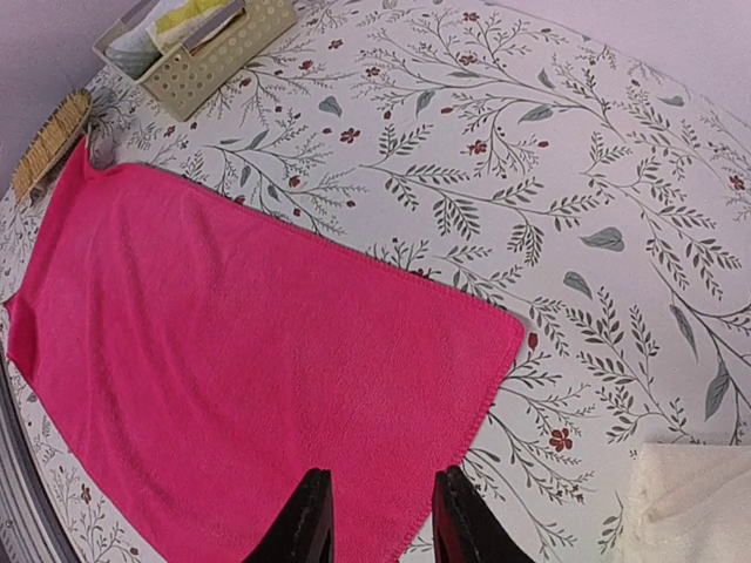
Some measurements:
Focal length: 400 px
**If the pink towel at (x=212, y=352) were pushed directly toward the centre of the photo, which way would it move in the image, left or right?**
right

**Which side edge of the image is the cloth at (x=689, y=499) not close to, left or right?**
left

